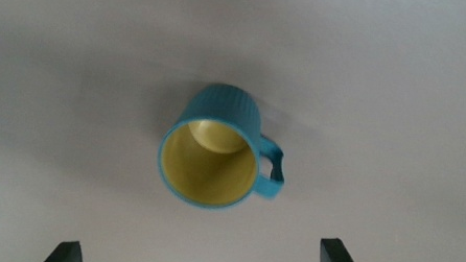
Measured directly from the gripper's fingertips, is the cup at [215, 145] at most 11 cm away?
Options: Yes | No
No
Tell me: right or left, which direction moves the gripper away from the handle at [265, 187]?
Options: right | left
left
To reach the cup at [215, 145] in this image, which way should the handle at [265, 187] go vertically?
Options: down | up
up
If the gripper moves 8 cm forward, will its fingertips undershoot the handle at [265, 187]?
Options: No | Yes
Yes
